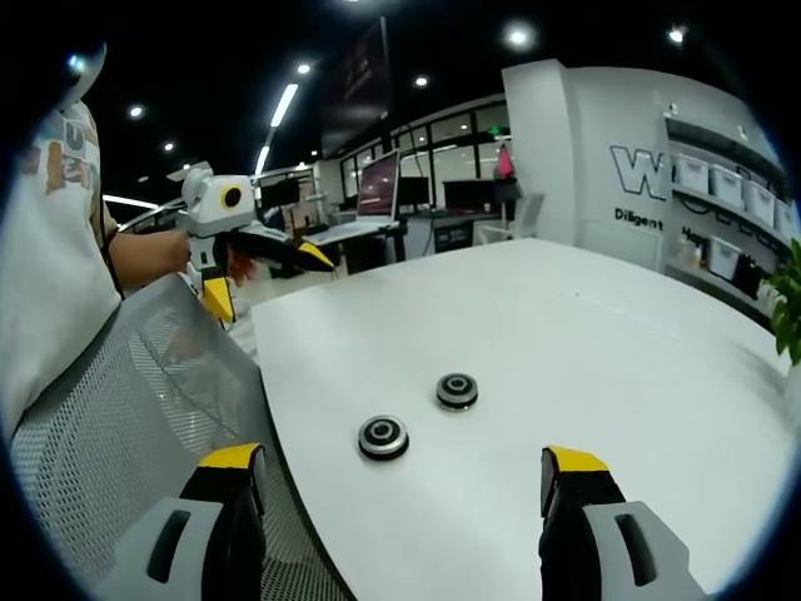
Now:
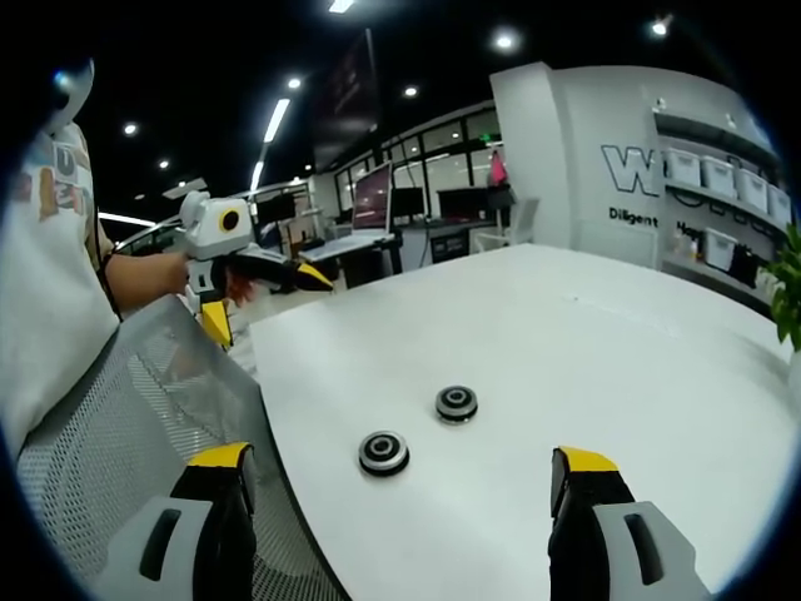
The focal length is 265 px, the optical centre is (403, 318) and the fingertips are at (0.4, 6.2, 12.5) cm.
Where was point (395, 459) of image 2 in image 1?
[395, 444]
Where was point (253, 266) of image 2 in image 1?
[255, 243]
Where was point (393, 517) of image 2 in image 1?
[391, 503]
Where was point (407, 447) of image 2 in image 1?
[407, 433]
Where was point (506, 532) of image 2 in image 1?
[502, 524]
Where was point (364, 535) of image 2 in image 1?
[362, 521]
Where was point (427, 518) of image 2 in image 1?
[425, 506]
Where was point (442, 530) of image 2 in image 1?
[440, 518]
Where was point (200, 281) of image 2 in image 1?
[202, 257]
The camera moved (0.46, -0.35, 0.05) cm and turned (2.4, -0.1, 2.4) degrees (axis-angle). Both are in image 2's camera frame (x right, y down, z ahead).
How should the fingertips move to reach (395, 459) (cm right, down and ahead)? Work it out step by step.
In image 1: (395, 444)
Lens distortion: small
Corrected for the turn = (395, 444) rotated by (-2.4, 0.1, -2.4) degrees = (401, 458)
Disparity in x = 401 - 395 = 6 px, too small to triangulate
Depth by eye: about 19.7 cm
Right of the camera: about -0.6 cm
Down from the camera: about 11.7 cm
From the fingertips = (right, down, depth) - fingertips = (-0.6, 11.7, 19.7) - (0.4, 6.2, 12.5) = (-1.0, 5.5, 7.2) cm
If I closed now, would that point be between the fingertips? no
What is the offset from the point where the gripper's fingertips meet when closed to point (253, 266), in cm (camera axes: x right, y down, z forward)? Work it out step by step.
In image 1: (255, 243)
Lens distortion: too large to triangulate
Depth by eye: about 26.1 cm
Right of the camera: about -17.0 cm
Down from the camera: about -5.9 cm
From the fingertips = (right, down, depth) - fingertips = (-17.0, -5.9, 26.1) - (0.4, 6.2, 12.5) = (-17.4, -12.1, 13.6) cm
If I closed now, would that point be between the fingertips? no
